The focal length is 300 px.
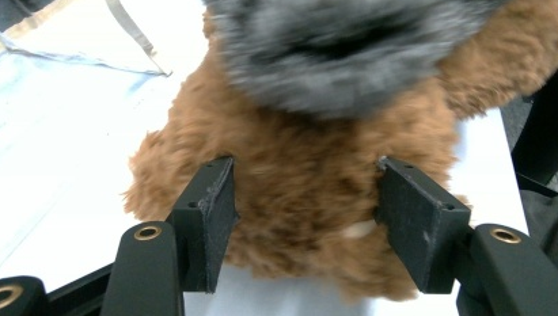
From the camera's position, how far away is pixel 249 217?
3.69 inches

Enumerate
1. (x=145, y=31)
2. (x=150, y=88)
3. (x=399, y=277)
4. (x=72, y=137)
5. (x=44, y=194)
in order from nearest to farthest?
1. (x=399, y=277)
2. (x=44, y=194)
3. (x=72, y=137)
4. (x=150, y=88)
5. (x=145, y=31)

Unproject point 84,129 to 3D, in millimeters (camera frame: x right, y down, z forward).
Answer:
(-163, -24, 246)

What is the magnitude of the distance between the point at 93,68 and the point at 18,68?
0.08 m

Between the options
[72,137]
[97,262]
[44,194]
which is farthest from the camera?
[72,137]

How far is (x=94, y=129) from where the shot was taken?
24.6 centimetres

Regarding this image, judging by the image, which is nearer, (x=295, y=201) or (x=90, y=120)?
(x=295, y=201)

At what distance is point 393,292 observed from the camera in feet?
0.29

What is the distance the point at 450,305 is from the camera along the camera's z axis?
0.15 meters

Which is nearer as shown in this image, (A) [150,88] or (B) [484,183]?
(B) [484,183]

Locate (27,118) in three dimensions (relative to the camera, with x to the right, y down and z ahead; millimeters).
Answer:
(-221, -35, 258)

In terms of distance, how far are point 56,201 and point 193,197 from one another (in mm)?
195

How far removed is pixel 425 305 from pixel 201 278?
5.44 inches

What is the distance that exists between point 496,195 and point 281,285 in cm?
15.0

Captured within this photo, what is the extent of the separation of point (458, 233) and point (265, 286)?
0.12 m

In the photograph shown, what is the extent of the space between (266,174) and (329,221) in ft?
0.08

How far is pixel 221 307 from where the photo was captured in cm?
15.9

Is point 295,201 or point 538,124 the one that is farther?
point 538,124

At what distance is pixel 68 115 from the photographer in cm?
25.8

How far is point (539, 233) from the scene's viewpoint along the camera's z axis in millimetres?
282

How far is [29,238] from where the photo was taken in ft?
0.62

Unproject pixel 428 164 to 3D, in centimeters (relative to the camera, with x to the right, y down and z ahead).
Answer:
(4.7, 0.2, 9.2)

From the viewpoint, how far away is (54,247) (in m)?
0.18
